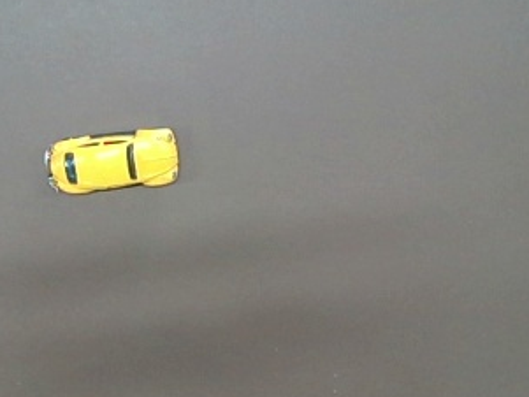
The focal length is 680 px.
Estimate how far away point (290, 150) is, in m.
0.586
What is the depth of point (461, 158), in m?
0.593
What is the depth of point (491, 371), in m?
0.638
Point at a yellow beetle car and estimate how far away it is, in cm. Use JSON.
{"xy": [122, 158], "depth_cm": 55.7}
